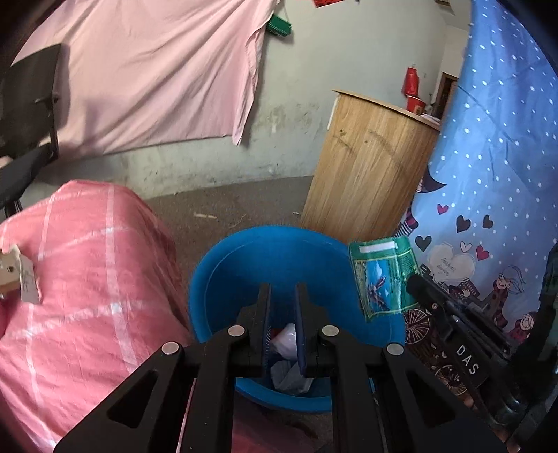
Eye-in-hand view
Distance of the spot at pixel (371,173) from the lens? 21.6 inches
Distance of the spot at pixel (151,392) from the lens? 1.8 inches
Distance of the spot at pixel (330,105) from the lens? 54.9 inches
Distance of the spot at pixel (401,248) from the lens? 6.2 inches
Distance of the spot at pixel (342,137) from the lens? 23.2 inches
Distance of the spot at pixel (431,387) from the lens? 1.6 inches
